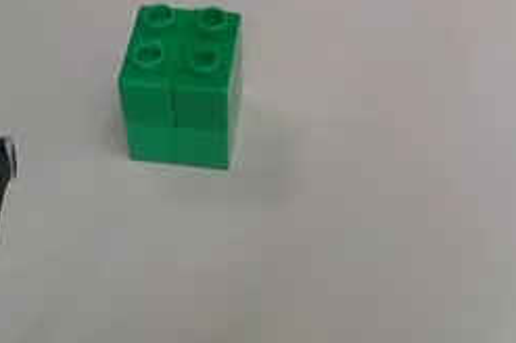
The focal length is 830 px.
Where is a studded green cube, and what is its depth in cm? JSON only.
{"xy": [180, 82], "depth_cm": 21.1}
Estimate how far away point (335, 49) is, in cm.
26.8
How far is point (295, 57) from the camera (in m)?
0.266
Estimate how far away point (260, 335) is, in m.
0.204
